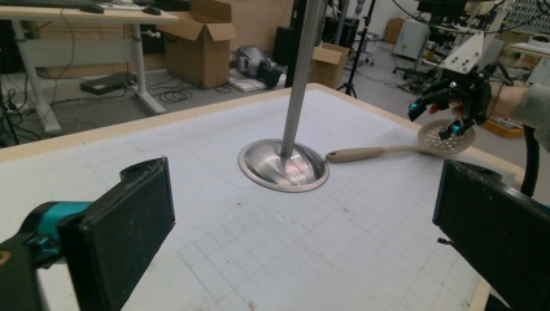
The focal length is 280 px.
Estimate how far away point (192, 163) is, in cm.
43.1
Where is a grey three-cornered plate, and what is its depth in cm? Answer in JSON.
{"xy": [468, 55], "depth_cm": 46.3}
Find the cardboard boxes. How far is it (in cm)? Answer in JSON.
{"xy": [197, 49], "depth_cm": 221.4}
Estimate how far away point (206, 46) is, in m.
2.181
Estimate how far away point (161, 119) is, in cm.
53.4
